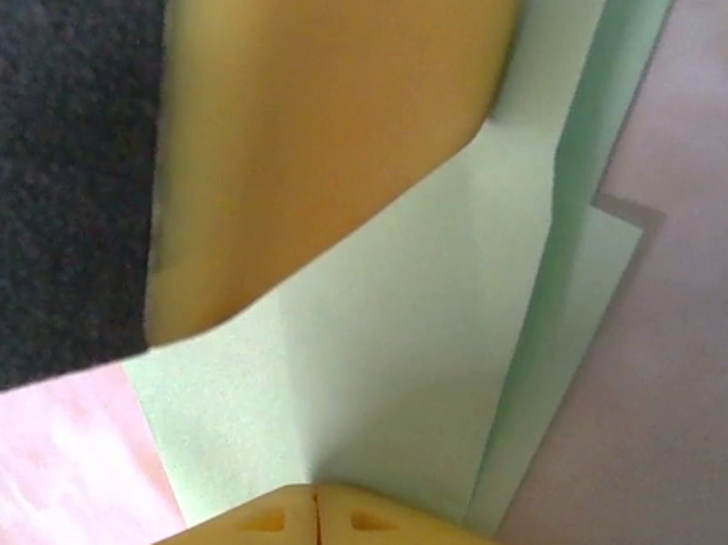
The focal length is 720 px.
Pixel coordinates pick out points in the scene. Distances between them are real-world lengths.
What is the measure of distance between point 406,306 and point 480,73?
29mm

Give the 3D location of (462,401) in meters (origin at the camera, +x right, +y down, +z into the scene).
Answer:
(0.011, 0.014, 0.080)

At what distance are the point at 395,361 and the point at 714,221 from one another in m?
0.036

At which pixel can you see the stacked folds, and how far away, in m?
(459, 301), 0.077 m

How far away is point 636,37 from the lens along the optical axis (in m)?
0.063

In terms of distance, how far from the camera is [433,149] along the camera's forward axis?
61 mm

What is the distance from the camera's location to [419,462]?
0.085 meters

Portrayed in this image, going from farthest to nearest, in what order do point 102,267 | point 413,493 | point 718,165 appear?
point 413,493 → point 718,165 → point 102,267

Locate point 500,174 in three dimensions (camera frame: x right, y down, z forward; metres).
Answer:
(0.013, -0.010, 0.072)

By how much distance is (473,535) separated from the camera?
0.251 feet

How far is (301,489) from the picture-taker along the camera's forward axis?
8.8cm

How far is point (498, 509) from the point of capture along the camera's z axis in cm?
8.1

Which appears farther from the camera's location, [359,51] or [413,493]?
[413,493]

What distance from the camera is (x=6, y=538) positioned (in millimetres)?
140

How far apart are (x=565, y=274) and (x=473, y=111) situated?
1.9 centimetres

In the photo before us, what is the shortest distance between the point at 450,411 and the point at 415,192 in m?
0.025

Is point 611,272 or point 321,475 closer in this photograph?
point 611,272

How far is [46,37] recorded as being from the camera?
0.112 ft
